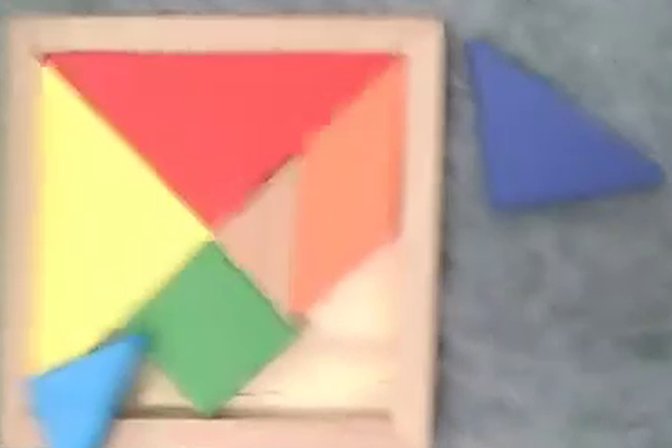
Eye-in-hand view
How much is the width of the green square seen at (x=213, y=331)? Tell me briefly.
=> The green square seen at (x=213, y=331): about 3.7 centimetres.
Give me the depth of the green square seen at (x=213, y=331). Tell me briefly.
=> 24.6 centimetres from the camera.
How far back from the lens is the grey desk seen at (x=665, y=340)? Tell me briefly.
=> Approximately 23.6 centimetres.
